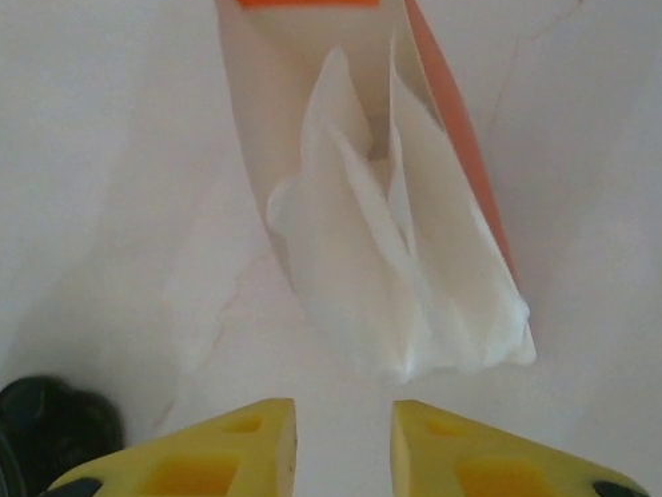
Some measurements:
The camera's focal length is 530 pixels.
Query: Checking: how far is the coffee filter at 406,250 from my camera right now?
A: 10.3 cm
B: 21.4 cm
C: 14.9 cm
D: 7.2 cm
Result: C
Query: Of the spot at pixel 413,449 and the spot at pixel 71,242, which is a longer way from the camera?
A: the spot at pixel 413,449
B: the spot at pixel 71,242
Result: B
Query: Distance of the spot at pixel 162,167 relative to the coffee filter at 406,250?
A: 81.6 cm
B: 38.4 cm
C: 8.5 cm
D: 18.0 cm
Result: D
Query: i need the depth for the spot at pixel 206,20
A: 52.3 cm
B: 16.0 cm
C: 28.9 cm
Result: C
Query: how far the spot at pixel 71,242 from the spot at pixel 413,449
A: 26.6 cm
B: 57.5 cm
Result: A
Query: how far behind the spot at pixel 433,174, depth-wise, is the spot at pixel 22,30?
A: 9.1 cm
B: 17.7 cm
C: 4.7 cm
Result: B
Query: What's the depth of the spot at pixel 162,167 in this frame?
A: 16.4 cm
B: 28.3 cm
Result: B
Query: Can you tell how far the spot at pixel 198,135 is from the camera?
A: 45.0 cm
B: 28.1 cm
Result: B
